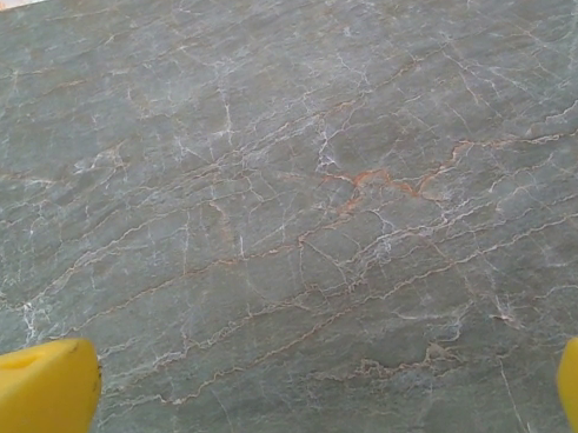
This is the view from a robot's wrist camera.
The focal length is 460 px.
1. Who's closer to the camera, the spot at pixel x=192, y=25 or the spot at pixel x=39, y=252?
The spot at pixel x=39, y=252
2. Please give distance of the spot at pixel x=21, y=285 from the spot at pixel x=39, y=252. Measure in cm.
About 1.7 cm
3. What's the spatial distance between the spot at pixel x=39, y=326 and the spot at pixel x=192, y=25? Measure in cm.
About 21.8 cm
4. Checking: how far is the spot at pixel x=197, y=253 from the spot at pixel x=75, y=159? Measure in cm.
About 10.5 cm
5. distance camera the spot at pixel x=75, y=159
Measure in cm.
About 25.8 cm
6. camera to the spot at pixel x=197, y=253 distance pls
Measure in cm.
About 20.2 cm
